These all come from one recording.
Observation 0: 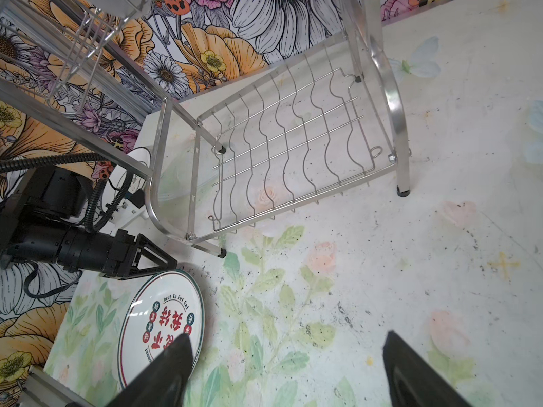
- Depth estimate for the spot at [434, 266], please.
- 25.0 centimetres
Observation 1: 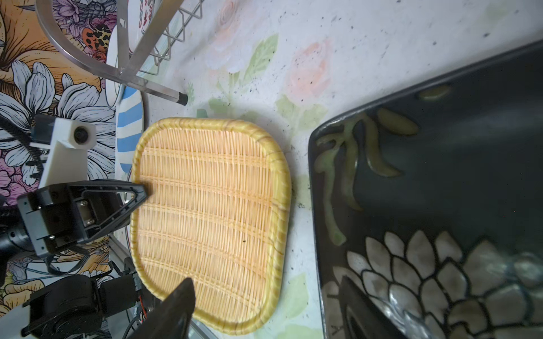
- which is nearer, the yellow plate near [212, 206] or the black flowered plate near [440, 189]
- the black flowered plate
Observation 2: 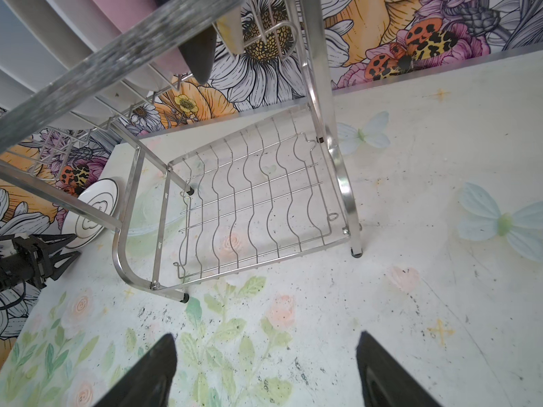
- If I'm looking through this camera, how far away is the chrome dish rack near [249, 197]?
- 45.3 centimetres
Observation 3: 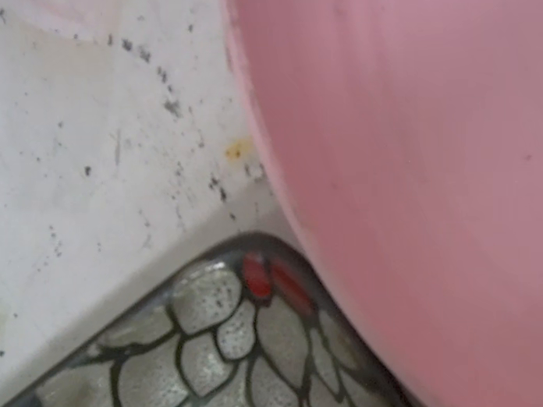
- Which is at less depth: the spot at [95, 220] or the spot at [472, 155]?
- the spot at [472, 155]
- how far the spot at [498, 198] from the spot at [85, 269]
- 10.3 centimetres
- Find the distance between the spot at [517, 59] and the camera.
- 10.0 centimetres
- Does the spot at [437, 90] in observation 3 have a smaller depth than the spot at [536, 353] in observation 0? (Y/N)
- Y
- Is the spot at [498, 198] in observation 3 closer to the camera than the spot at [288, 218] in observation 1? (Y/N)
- Y
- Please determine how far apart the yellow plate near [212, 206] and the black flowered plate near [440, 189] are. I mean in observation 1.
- 18.7 centimetres
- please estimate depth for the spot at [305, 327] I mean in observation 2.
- 31.8 centimetres
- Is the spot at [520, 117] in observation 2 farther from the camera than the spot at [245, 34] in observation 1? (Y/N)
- Y
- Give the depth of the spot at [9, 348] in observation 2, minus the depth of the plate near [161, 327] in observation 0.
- 9.9 centimetres
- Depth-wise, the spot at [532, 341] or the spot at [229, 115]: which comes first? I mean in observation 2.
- the spot at [532, 341]
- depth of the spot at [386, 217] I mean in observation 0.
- 29.5 centimetres
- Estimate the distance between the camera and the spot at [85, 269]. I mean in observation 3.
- 14.5 centimetres
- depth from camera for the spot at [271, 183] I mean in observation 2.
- 45.0 centimetres
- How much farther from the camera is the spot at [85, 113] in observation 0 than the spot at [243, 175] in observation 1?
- 50.2 centimetres
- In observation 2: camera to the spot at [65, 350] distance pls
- 43.7 centimetres
